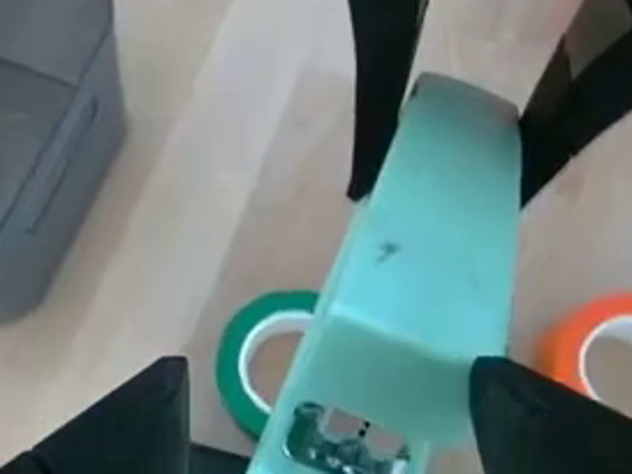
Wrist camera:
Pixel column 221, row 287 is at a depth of 32 cm.
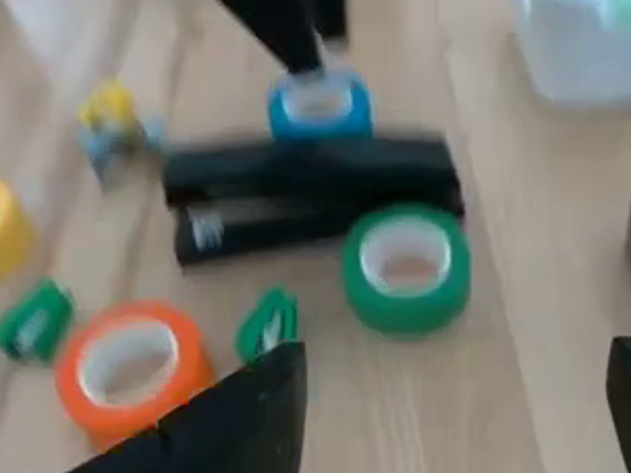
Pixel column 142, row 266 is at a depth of 37 cm.
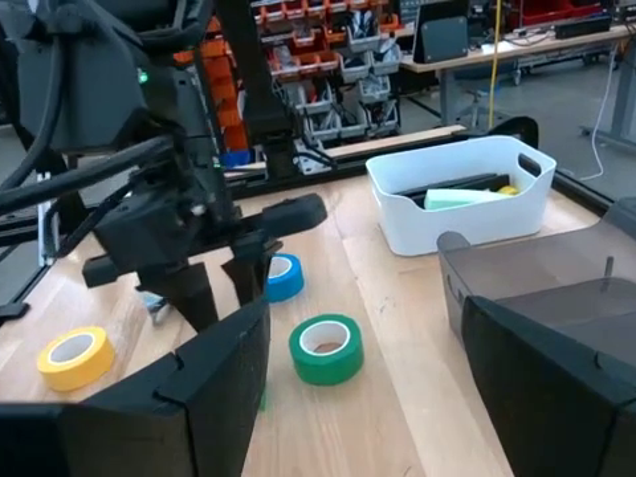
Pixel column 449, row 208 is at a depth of 46 cm.
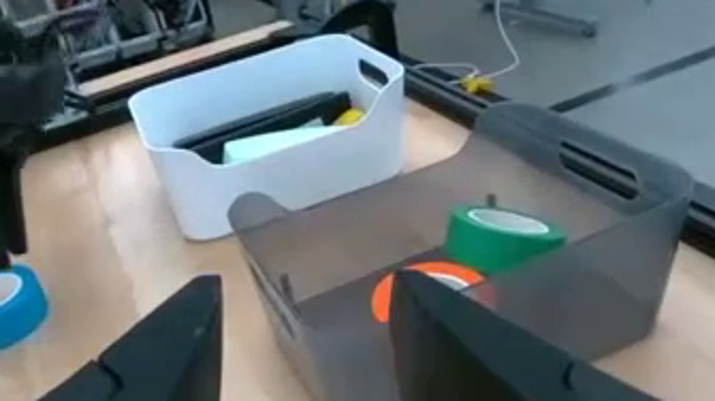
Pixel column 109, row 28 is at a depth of 221 cm.
